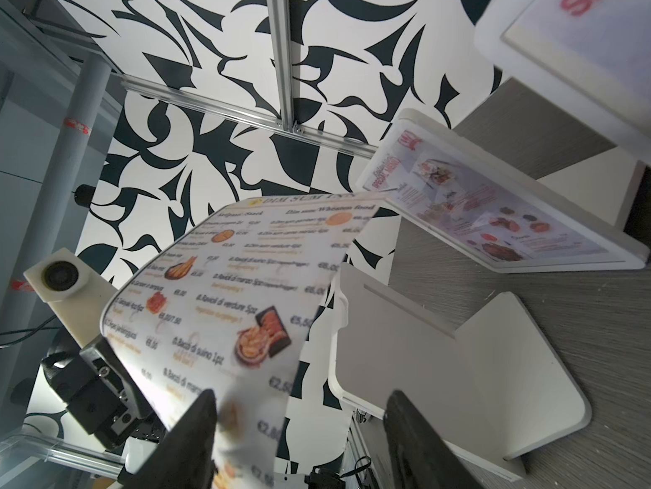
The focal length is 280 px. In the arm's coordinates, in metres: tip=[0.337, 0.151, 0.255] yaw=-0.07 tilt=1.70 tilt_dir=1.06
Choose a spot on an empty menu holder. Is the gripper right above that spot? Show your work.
Empty menu holder: at (444, 357)
Where the gripper would land: (311, 402)
Gap right in the image ≈ -0.030 m, ignoring height (the point only appears right of the landing spot because of the viewpoint)
Gap up in the image ≈ 0.244 m
Image right, in the arm's axes = (cos(yaw), sin(yaw)) = (cos(-0.07), sin(-0.07)) = (0.998, -0.070)
Image up, in the arm's axes = (-sin(yaw), cos(yaw)) = (0.070, 0.998)
Move = gap right * image right + gap up * image up = -0.030 * (0.998, -0.070) + 0.244 * (0.070, 0.998) = (-0.013, 0.246) m
Goal = tip + move = (0.337, 0.151) + (-0.013, 0.246) = (0.324, 0.397) m
Distance to move = sqrt((-0.013)^2 + 0.246^2) = 0.246 m
Lined up (within 0.02 m)? 0.246 >= 0.02, so no
